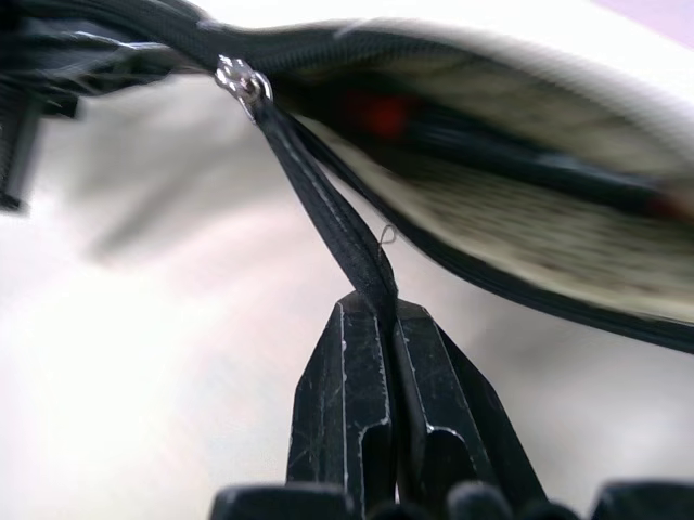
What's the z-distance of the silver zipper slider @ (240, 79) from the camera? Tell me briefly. 3.9 inches from the camera.
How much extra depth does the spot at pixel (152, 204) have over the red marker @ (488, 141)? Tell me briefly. The spot at pixel (152, 204) is farther by 2.6 inches.
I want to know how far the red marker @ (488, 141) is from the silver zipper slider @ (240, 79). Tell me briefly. They're about 3.0 inches apart.
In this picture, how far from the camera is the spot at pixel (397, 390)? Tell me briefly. I'd say 2.7 inches.
